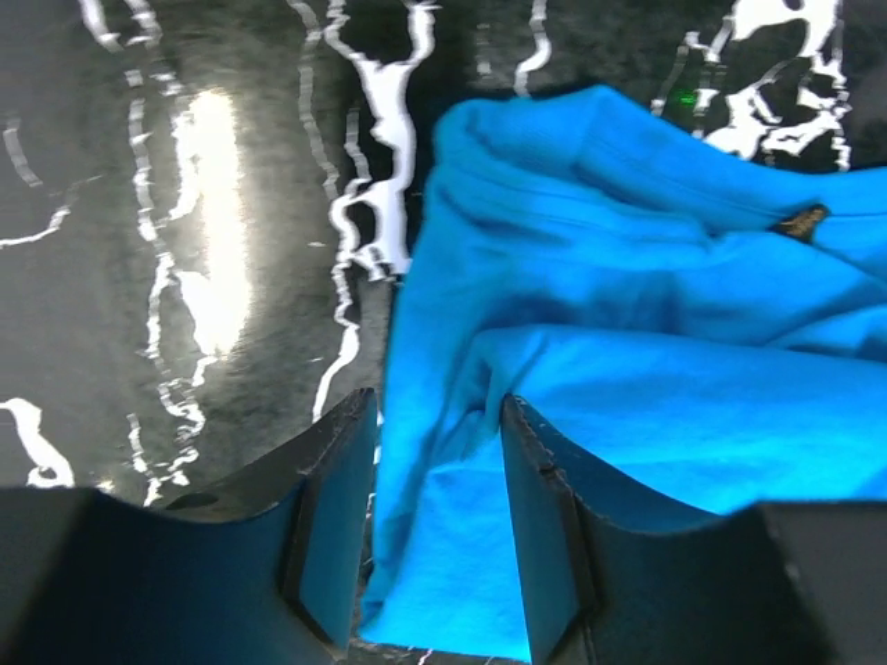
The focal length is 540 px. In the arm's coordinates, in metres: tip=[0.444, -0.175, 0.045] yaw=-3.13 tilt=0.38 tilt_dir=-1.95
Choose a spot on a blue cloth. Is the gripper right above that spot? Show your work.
Blue cloth: at (602, 276)
Going straight down, the gripper lands at: (429, 366)
Error right in the image ~ 0.048 m
Error up in the image ~ 0.030 m
Image right, in the arm's axes = (cos(yaw), sin(yaw)) = (cos(-3.13), sin(-3.13)) = (-1.000, -0.012)
Image up, in the arm's axes = (-sin(yaw), cos(yaw)) = (0.012, -1.000)
Move = error right * image right + error up * image up = 0.048 * (-1.000, -0.012) + 0.030 * (0.012, -1.000) = (-0.048, -0.031) m
Goal = tip + move = (0.444, -0.175) + (-0.048, -0.031) = (0.396, -0.206) m
Length of the move = sqrt((-0.048)**2 + (-0.031)**2) = 0.057 m
Lined up (within 0.02 m)? 0.057 >= 0.02, so no
